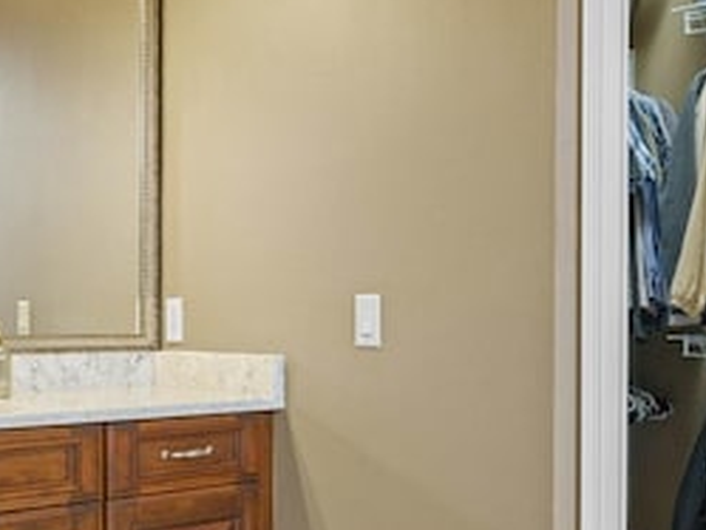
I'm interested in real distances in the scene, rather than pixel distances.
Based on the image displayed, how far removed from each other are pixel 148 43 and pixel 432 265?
117 cm

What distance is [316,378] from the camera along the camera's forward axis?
2.61 meters

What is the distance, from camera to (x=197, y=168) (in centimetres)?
294

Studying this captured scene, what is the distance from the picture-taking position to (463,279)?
2291 millimetres

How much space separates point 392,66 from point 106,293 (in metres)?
1.03

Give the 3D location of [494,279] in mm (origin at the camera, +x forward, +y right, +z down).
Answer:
(2230, 279, 30)

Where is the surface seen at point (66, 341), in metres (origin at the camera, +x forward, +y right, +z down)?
(2.84, -0.76, 0.20)

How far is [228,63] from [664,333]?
1.70 metres

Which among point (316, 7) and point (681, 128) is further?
point (681, 128)

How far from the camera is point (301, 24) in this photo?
8.74ft

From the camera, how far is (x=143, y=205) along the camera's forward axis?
300 centimetres

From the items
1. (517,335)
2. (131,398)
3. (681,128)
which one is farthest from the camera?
(681,128)

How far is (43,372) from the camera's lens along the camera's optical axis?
279cm

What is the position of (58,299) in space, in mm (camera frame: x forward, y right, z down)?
(2848, -781, 90)

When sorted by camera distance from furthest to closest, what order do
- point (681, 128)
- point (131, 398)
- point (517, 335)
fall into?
point (681, 128) > point (131, 398) > point (517, 335)

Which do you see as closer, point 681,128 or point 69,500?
point 69,500

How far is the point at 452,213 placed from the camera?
232cm

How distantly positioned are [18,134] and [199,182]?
1.60ft

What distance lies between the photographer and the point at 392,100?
8.04 ft

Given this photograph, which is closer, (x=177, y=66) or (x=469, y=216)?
(x=469, y=216)

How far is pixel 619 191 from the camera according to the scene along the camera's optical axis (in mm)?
2104

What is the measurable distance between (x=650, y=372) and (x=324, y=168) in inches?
70.1

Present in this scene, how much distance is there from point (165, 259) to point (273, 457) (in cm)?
66
